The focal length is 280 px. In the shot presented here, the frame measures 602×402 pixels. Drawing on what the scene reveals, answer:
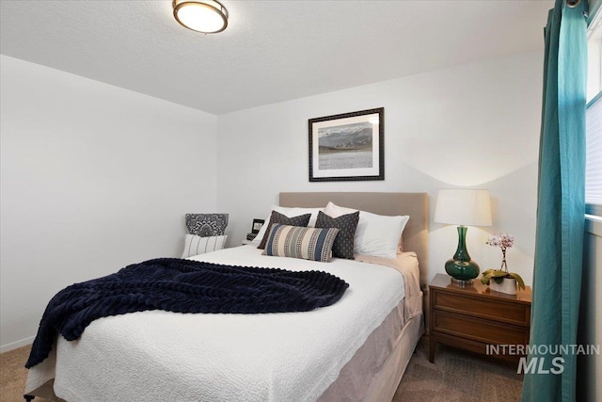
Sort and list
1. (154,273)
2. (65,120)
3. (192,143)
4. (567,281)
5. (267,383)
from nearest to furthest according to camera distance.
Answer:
(267,383), (567,281), (154,273), (65,120), (192,143)

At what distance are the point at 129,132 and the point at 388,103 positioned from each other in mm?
2835

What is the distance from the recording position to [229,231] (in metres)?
4.06

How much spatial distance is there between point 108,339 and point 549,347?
1.87 metres

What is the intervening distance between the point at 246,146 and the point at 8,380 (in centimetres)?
305

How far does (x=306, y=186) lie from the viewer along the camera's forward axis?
3.39 meters

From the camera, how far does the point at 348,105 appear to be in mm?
3074

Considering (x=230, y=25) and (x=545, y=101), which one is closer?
(x=545, y=101)

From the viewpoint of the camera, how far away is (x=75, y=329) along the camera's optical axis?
1251mm

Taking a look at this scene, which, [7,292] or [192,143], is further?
[192,143]

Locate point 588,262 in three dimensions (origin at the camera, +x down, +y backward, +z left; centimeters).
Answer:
(27, -123, -125)

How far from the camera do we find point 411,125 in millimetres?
2736

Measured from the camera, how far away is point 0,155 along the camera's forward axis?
2.32 metres

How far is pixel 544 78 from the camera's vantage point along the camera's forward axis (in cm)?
160

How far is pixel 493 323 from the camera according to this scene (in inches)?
76.4

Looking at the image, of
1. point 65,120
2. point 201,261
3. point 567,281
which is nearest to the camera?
point 567,281

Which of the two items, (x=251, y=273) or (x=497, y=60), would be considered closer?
(x=251, y=273)

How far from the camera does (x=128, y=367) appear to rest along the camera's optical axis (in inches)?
41.6

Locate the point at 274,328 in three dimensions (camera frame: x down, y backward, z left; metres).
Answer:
(0.52, -1.14, 0.11)

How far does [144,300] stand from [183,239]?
2.54 meters

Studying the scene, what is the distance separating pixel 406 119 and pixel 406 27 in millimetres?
978

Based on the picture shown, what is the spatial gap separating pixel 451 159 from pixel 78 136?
140 inches

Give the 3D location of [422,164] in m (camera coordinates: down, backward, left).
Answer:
(-0.35, -2.69, -1.16)
